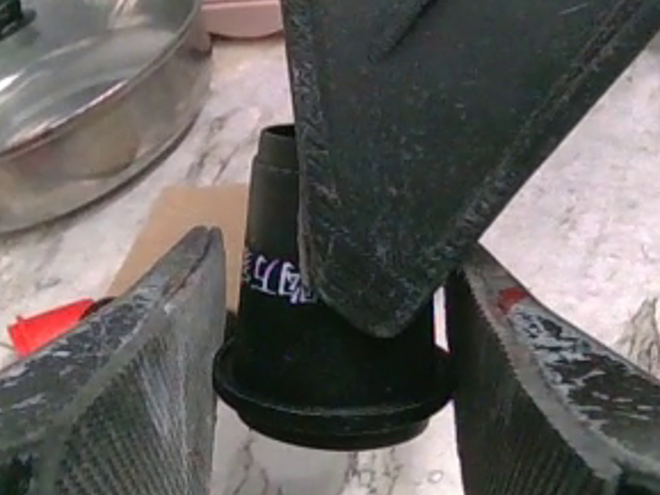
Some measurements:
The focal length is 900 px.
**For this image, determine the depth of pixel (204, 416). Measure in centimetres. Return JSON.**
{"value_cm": 12.7}

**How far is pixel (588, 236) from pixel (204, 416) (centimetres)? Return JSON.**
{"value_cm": 32.6}

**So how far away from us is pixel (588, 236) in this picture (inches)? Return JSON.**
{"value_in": 16.6}

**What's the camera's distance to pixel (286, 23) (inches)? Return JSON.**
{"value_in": 4.4}

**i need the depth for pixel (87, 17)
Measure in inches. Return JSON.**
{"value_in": 26.6}

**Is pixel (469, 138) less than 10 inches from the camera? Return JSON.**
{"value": true}

